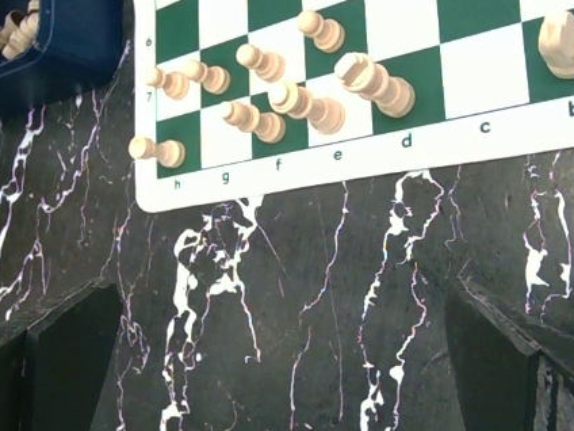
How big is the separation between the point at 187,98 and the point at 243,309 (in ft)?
0.436

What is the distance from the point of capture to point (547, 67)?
0.244 metres

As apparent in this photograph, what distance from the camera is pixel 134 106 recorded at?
1.269 feet

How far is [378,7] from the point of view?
29.2cm

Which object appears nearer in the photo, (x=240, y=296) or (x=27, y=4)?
(x=240, y=296)

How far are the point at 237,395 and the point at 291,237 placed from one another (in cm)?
9.2

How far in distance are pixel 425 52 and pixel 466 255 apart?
97 millimetres

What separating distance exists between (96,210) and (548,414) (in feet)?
1.175

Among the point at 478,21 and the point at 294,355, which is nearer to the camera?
the point at 478,21

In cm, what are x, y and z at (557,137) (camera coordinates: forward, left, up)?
(24.0, -11.2, 3.2)

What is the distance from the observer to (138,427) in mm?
362

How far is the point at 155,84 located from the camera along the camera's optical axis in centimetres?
34.4

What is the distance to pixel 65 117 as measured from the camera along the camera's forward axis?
429 millimetres

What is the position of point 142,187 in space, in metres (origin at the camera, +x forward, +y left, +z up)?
(0.374, 0.091, 0.017)

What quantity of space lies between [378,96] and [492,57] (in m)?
0.054

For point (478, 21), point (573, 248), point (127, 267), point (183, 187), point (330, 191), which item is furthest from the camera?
point (127, 267)

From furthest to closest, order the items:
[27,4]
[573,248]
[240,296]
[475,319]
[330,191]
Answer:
[27,4]
[240,296]
[330,191]
[573,248]
[475,319]

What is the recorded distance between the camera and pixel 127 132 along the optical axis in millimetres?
390

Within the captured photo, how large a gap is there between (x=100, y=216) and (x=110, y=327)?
10.34 inches

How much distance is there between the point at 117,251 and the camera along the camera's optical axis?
0.386 metres

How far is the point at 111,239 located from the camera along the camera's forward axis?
0.389 m

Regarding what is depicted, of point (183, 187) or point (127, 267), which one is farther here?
point (127, 267)

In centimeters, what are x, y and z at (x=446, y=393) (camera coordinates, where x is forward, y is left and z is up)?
(25.7, -7.1, -7.9)
